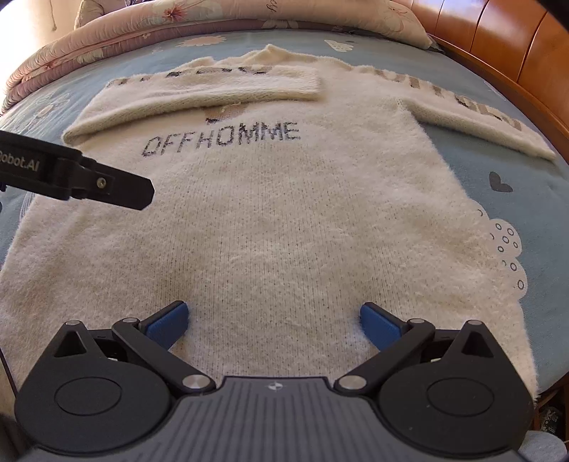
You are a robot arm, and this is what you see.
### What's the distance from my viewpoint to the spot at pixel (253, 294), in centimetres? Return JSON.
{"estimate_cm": 14.7}

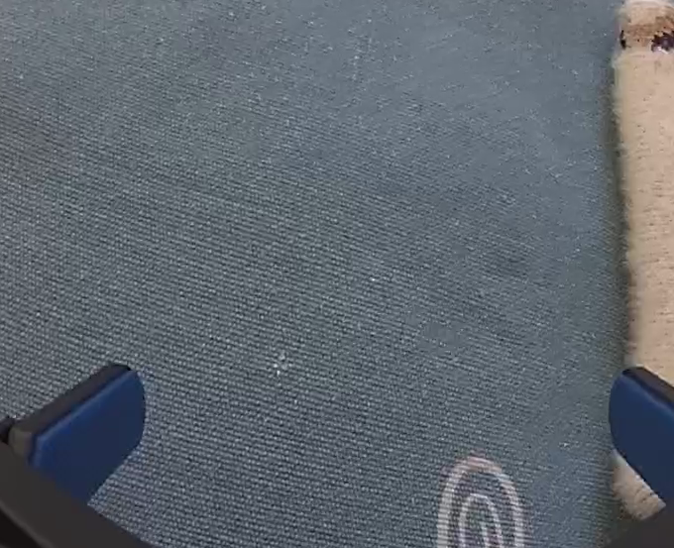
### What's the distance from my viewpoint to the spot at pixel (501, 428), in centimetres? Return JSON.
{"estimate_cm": 20.3}

